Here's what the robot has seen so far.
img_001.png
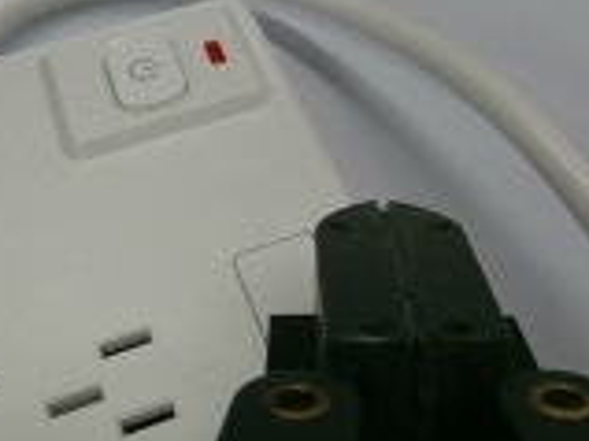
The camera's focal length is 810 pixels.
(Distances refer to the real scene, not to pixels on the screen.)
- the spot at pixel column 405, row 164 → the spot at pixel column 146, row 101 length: 5.7 cm
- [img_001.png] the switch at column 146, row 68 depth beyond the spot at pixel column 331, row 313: 6.9 cm
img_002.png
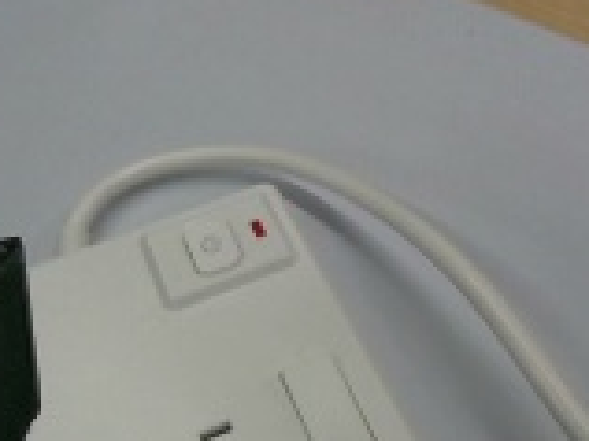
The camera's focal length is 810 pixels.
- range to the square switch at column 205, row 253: 22.3 cm
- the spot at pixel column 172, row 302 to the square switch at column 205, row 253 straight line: 1.7 cm
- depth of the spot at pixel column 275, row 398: 19.5 cm
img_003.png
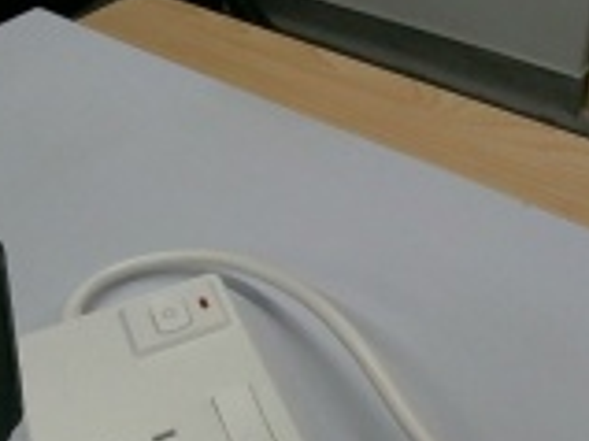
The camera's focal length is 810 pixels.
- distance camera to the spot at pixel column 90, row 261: 38.2 cm
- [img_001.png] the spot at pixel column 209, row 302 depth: 12.3 cm
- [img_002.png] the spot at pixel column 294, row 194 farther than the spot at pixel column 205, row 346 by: 6.4 cm
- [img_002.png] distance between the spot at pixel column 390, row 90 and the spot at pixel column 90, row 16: 13.7 cm
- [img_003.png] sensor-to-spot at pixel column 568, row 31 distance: 146.4 cm
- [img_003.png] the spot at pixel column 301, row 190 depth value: 41.1 cm
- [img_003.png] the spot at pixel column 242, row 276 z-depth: 36.7 cm
